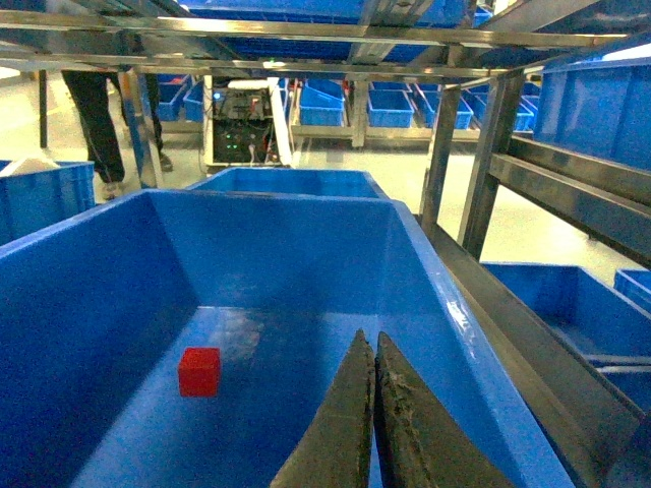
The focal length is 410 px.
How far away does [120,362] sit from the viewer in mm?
459

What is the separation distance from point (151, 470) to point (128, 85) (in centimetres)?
80.5

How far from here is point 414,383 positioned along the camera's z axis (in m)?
0.078

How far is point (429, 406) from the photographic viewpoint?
7.3cm

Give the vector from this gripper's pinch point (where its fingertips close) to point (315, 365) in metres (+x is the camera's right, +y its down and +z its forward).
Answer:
(-0.030, 0.111, 0.375)

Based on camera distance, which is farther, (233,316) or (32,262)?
(233,316)

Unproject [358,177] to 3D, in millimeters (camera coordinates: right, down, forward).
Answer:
(58, -177, 966)

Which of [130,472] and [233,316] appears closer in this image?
[130,472]

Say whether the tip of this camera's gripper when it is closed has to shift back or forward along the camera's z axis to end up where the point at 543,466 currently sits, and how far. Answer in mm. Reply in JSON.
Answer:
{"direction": "forward", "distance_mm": 47}

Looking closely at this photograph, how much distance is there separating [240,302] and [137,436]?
0.247m

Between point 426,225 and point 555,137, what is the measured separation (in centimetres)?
33.6

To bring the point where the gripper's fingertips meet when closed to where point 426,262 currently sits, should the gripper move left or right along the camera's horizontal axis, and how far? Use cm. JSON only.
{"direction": "right", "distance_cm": 6.8}

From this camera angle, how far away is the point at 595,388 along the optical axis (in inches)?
15.41

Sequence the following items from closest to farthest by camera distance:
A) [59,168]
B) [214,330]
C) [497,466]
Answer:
[497,466], [214,330], [59,168]

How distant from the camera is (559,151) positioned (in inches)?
27.24

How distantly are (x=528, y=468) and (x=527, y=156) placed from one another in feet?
2.549

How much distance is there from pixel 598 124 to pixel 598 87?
70 mm

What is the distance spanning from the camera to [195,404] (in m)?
0.403

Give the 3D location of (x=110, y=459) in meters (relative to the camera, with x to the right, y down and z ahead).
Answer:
(-0.189, 0.175, 0.339)

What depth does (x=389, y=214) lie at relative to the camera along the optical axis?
538 millimetres

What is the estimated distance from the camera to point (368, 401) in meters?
0.076

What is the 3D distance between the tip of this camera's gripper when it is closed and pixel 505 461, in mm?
103

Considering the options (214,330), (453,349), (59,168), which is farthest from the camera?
(59,168)

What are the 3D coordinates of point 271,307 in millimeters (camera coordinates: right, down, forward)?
(-91, 81, 588)

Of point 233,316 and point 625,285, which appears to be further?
point 625,285

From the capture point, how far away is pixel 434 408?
2.85 inches

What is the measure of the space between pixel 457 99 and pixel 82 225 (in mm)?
766
